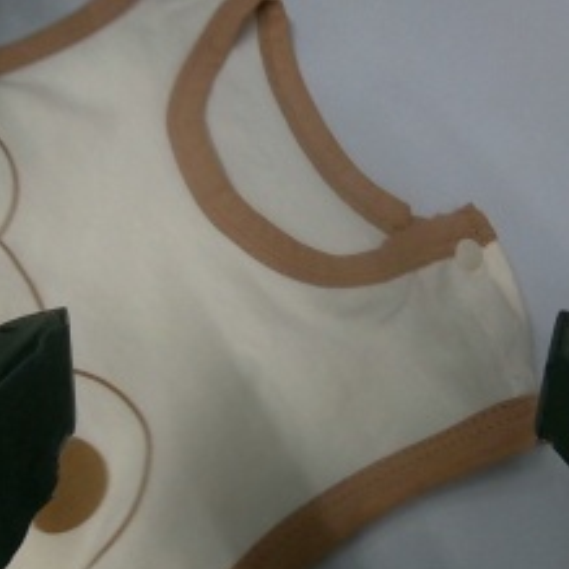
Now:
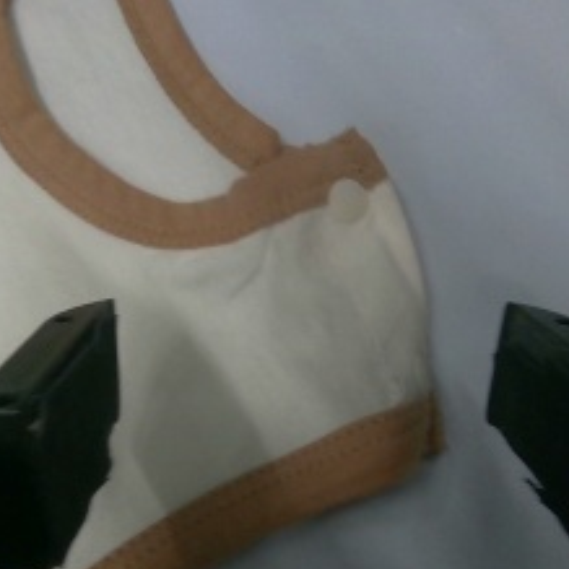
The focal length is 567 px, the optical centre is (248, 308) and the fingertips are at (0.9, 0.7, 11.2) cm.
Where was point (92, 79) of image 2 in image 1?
[266, 167]
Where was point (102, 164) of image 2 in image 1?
[279, 228]
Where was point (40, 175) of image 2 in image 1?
[233, 234]
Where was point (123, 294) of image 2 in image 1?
[300, 319]
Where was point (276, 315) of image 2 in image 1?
[419, 335]
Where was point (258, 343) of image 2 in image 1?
[405, 355]
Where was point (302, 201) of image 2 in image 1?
[437, 253]
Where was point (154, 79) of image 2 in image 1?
[312, 168]
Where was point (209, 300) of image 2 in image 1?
[366, 323]
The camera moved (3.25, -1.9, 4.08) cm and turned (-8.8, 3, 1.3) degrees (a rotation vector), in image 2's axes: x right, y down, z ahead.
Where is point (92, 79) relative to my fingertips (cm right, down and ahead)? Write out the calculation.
Same point in image 1: (266, 167)
Lens distortion: small
With the camera's turn undone = (266, 167) rotated by (8.8, -3, -1.3) degrees = (232, 70)
Disparity in x = 232 − 92 = 140 px
Pixels from centre = 232 − 248 = -16 px
Depth = (focal length × move right − pixels from centre × move ahead) ÷ disparity = (567 × 3.25 − (-16) × 4.08) ÷ 140 = (1842.75 − (-65.28)) ÷ 140 = 1908.03 ÷ 140 = 13.6 cm
Right of the camera = (x − centre x) × depth ÷ focal length = (92 − 248) × 13.6 ÷ 567 = -3.7 cm
Down from the camera = (y − centre y) × depth ÷ focal length = (79 − 308) × 13.6 ÷ 567 = -5.5 cm
From the fingertips = (right, down, depth) − fingertips = (-3.7, -5.5, 13.6) − (0.9, 0.7, 11.2) = (-4.6, -6.2, 2.4) cm
Between the fingers? no
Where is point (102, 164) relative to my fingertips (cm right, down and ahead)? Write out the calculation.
Same point in image 1: (279, 228)
Lens distortion: small
With the camera's turn undone = (279, 228) rotated by (8.8, -3, -1.3) degrees = (247, 136)
Disparity in x = 247 − 102 = 145 px
Pixels from centre = 247 − 248 = -1 px
Depth = (focal length × move right − pixels from centre × move ahead) ÷ disparity = (567 × 3.25 − (-1) × 4.08) ÷ 145 = (1842.75 − (-4.08)) ÷ 145 = 1846.83 ÷ 145 = 12.7 cm
Right of the camera = (x − centre x) × depth ÷ focal length = (102 − 248) × 12.7 ÷ 567 = -3.3 cm
Down from the camera = (y − centre y) × depth ÷ focal length = (164 − 308) × 12.7 ÷ 567 = -3.2 cm
From the fingertips = (right, down, depth) − fingertips = (-3.3, -3.2, 12.7) − (0.9, 0.7, 11.2) = (-4.2, -3.9, 1.5) cm
Between the fingers? no
